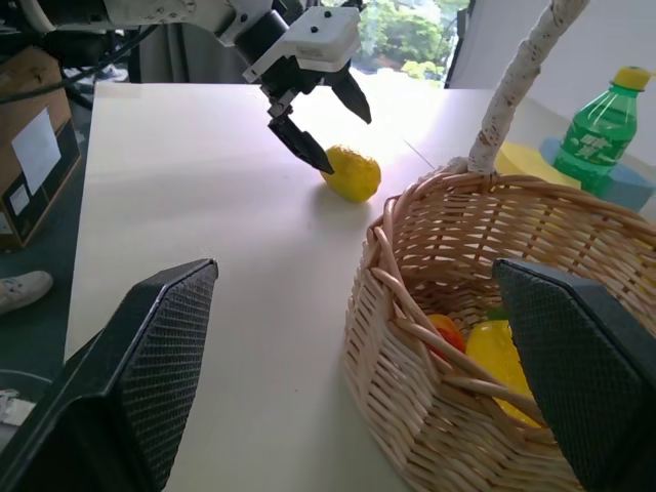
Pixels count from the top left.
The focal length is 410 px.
- Estimate depth: the lumpy yellow fruit seen at (356, 178). Answer in centimeters.
- About 40.2 cm
- The lumpy yellow fruit seen at (356, 178) width? Answer in centimeters.
- About 4.9 cm
